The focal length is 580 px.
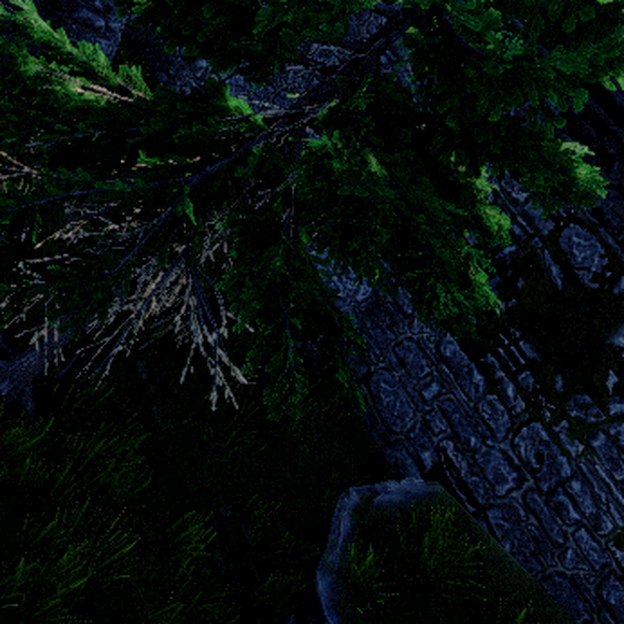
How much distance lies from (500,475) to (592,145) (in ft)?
21.5

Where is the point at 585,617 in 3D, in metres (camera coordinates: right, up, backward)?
(4.87, -5.28, -10.64)

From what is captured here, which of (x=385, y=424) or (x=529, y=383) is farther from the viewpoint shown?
(x=385, y=424)

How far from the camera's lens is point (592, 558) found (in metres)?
10.5

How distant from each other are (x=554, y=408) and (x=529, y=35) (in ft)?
26.6

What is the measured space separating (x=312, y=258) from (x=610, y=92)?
7.82 meters

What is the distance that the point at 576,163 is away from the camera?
419cm

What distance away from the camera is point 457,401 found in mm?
11728

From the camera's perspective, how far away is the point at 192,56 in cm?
420

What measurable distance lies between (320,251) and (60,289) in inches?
104

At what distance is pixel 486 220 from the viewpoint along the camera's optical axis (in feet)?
17.5

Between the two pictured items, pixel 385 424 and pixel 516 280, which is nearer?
pixel 516 280

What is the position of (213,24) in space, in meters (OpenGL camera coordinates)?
(-0.62, 1.85, -3.54)

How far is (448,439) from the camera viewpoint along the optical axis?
39.0 ft

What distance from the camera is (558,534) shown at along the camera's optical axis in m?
10.8

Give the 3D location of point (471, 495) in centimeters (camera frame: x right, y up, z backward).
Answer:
(318, -346, -1166)

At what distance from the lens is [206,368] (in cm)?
993

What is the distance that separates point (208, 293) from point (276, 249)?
6.92m

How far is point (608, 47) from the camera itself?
2.84 meters

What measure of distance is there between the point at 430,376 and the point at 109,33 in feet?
31.9
